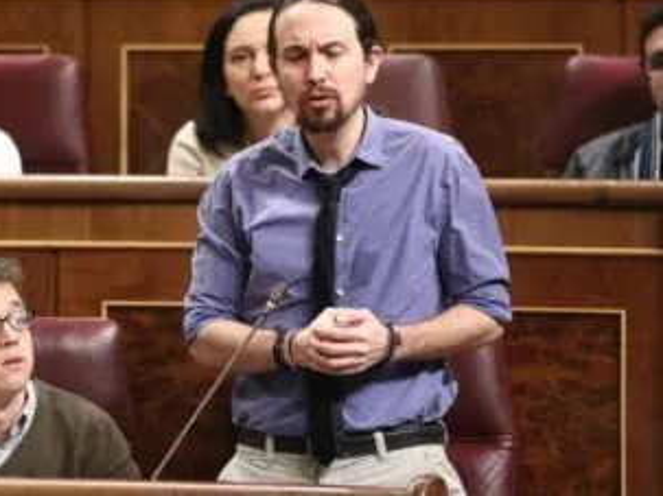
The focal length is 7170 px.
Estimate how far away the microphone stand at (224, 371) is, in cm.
1111.4
